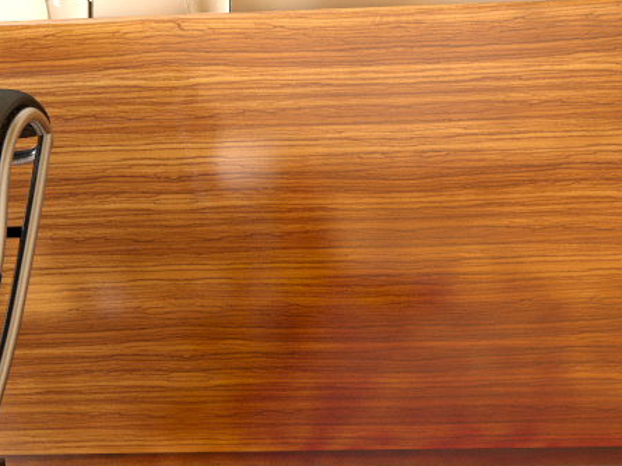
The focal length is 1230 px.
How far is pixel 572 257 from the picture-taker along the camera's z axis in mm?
2177

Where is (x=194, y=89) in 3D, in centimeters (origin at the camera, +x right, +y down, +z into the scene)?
(-21, -26, 223)

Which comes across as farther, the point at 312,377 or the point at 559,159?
the point at 312,377

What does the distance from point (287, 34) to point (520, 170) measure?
48 cm

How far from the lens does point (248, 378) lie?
7.57 feet

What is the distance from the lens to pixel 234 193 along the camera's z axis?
2.25m

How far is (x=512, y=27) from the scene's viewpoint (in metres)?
2.12

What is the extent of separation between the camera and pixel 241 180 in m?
2.24

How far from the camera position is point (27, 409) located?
2.38 m

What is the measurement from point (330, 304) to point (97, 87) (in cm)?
57

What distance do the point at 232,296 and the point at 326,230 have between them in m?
0.21

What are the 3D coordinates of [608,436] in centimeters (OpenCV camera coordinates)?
(54, 37, 222)

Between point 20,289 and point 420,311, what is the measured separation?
2.53ft

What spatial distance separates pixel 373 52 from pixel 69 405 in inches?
34.5

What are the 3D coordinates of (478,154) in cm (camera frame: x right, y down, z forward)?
(30, -14, 217)

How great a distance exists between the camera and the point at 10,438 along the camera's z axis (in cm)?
240

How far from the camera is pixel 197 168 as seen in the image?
2.25 meters

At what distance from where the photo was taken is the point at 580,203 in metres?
2.16

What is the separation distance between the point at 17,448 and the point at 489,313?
93 cm
